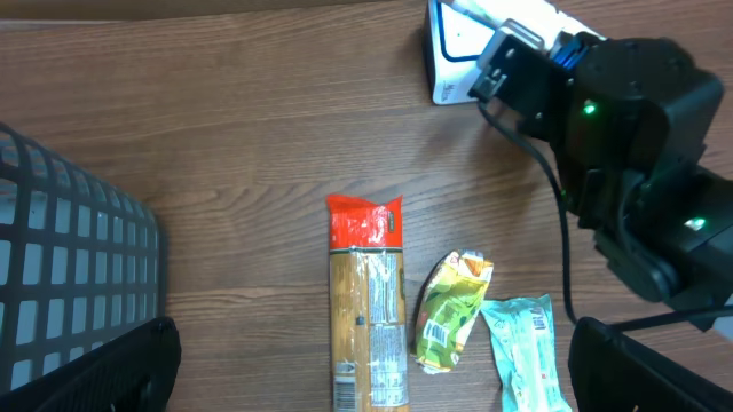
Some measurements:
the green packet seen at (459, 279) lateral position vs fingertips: right 0.100 m
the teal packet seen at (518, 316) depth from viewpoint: 0.417 m
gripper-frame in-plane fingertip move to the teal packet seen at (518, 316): right 0.169 m, down 0.222 m
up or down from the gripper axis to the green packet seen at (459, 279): down
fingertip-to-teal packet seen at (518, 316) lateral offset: right 0.169 m
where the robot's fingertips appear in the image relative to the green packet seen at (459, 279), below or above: below
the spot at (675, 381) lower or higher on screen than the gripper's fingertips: lower
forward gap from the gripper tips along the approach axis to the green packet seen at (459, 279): 0.260 m
